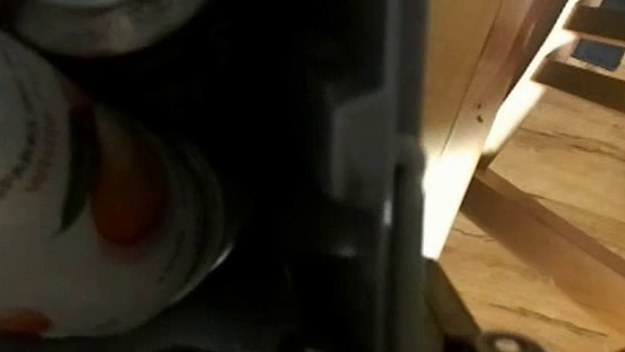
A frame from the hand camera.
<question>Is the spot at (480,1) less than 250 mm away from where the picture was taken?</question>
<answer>no</answer>
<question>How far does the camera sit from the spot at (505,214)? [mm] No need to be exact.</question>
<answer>approximately 600 mm</answer>
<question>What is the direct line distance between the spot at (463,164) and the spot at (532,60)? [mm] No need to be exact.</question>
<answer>approximately 254 mm</answer>
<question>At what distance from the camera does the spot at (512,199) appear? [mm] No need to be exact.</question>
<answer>approximately 610 mm</answer>
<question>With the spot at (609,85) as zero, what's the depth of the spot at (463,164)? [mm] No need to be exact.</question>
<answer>approximately -119 mm</answer>
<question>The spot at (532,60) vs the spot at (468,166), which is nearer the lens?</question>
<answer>the spot at (468,166)</answer>
